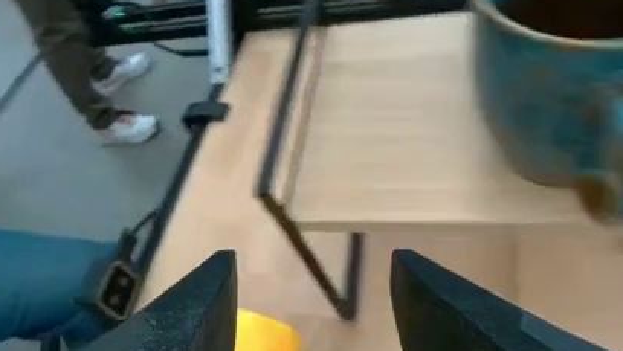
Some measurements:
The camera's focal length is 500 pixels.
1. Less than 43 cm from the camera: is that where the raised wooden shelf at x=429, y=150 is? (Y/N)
Y.
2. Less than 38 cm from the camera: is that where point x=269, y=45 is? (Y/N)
N.
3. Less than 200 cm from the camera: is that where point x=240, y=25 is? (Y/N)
Y.
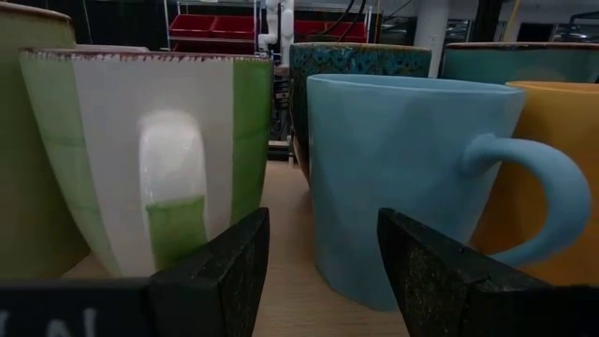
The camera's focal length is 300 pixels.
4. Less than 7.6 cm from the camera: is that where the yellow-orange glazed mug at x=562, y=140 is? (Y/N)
N.
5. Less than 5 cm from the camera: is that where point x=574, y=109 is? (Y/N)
N.
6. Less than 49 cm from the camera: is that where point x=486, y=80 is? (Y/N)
Y.
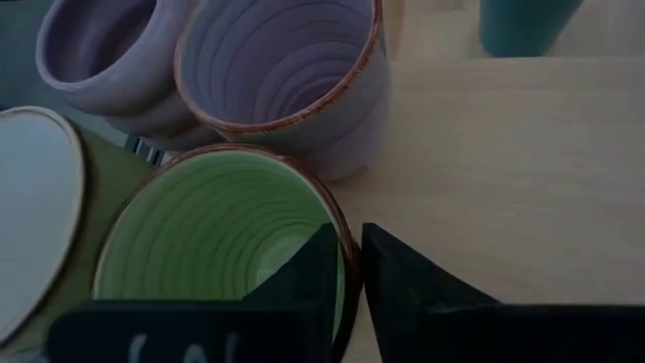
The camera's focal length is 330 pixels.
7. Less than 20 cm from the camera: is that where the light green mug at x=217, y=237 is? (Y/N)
Y.
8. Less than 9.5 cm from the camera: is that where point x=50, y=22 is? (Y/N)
N.
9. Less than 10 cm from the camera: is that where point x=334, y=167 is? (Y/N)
N.
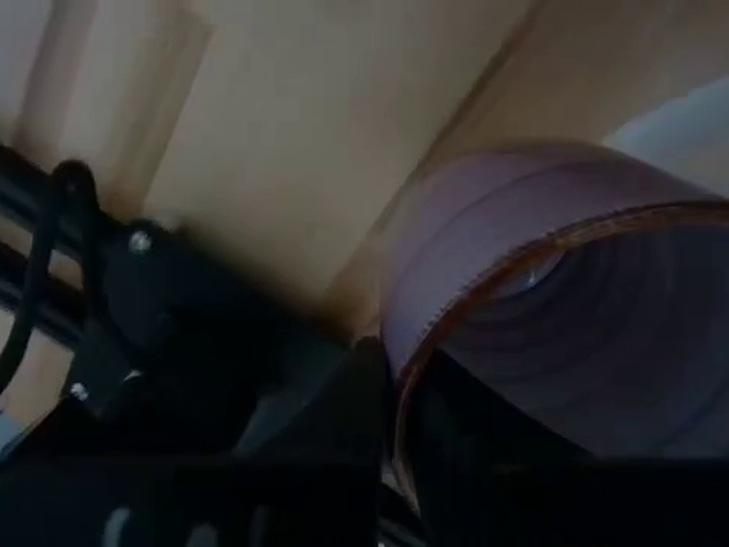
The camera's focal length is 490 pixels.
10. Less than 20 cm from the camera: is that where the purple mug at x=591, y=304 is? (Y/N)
Y.
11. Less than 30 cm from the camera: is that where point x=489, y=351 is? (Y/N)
Y.
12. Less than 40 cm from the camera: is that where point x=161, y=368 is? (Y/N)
Y.
